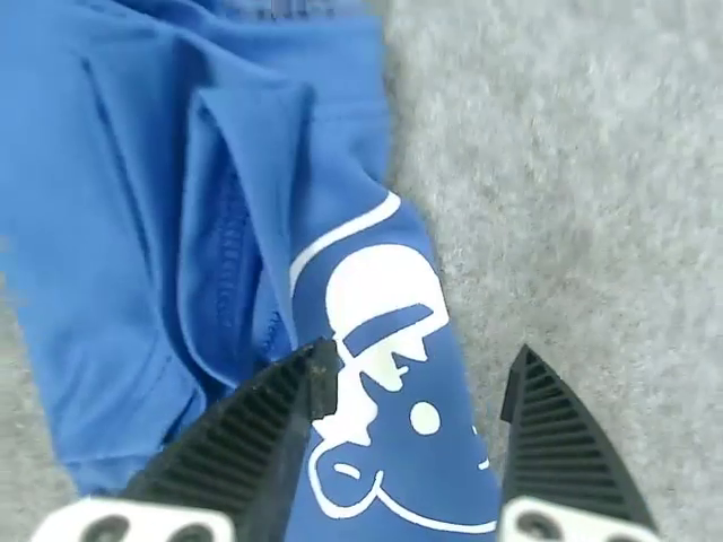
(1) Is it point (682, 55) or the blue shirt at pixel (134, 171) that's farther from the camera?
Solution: Point (682, 55)
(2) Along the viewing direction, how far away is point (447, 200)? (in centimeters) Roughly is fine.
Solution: 17 cm
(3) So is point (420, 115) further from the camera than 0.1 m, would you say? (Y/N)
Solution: Y
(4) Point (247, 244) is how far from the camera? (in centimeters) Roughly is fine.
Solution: 15 cm
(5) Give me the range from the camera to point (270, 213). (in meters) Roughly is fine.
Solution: 0.14 m
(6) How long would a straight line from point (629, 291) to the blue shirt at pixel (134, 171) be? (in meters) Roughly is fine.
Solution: 0.18 m
